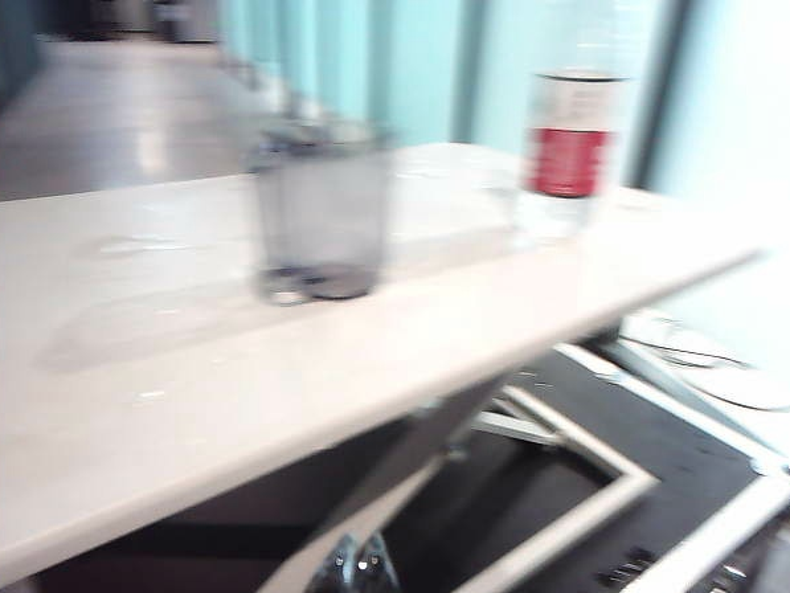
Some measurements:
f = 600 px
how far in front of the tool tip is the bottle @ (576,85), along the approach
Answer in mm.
About 419 millimetres.
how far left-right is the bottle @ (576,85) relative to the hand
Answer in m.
0.124 metres to the right.
